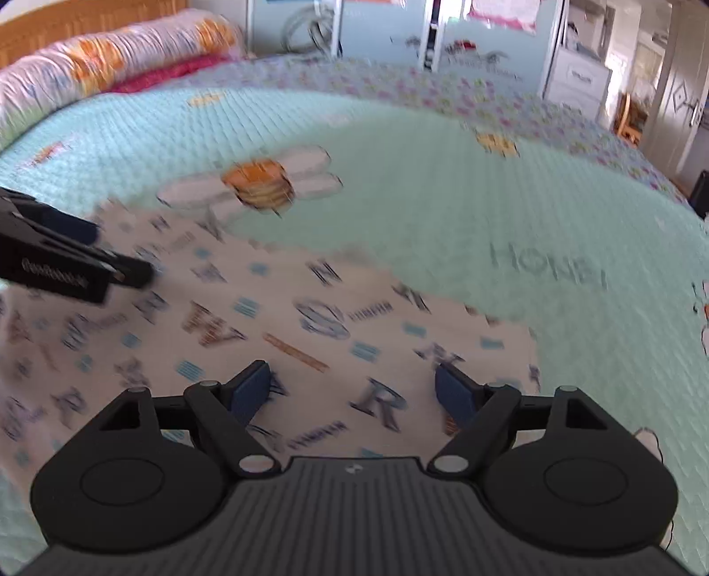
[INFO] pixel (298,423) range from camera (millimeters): 132
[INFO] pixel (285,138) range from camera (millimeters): 395
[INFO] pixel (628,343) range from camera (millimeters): 189
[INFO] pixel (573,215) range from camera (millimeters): 322
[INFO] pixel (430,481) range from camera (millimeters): 52
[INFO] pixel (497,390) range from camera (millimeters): 87
